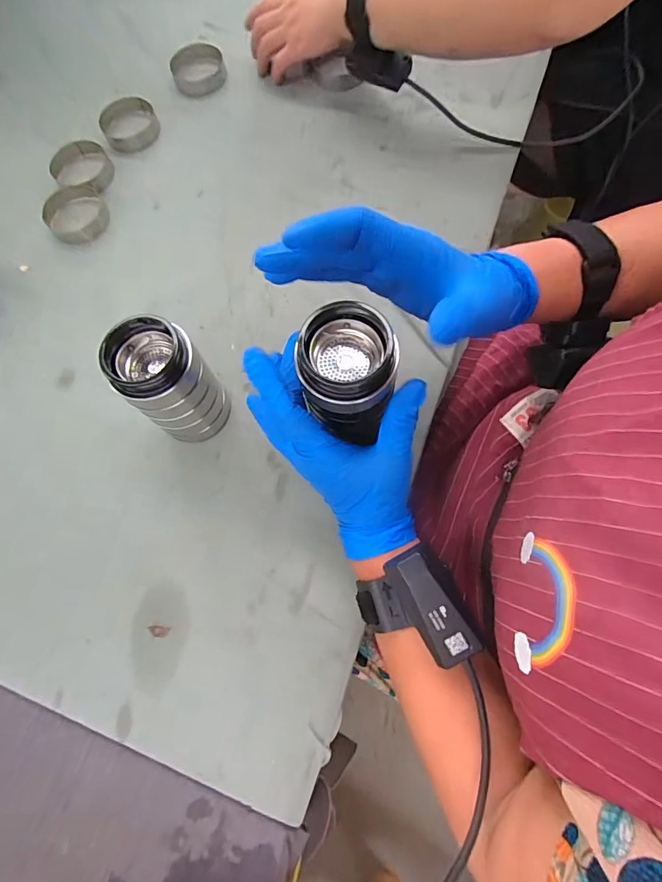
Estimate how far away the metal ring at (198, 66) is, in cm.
54.9
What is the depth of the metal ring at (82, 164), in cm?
50.2
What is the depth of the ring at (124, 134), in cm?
52.2
